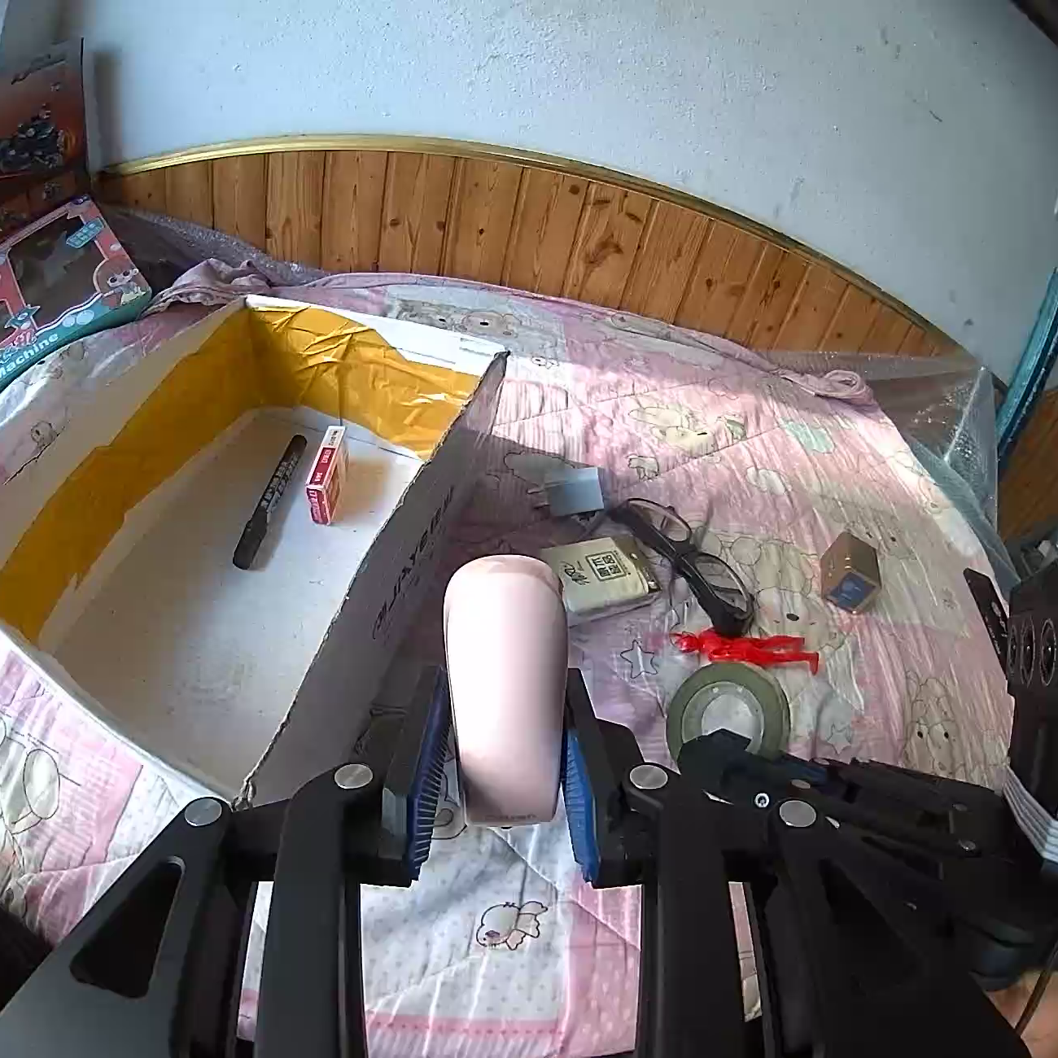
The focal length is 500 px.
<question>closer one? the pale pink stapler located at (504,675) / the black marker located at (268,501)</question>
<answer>The pale pink stapler is nearer.</answer>
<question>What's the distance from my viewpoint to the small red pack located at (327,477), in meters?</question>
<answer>About 0.332 m from the camera.</answer>
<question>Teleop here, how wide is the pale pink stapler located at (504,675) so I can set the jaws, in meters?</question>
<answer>About 0.023 m.</answer>
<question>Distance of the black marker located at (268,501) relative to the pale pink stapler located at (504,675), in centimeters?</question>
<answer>I'd say 30.2 cm.</answer>
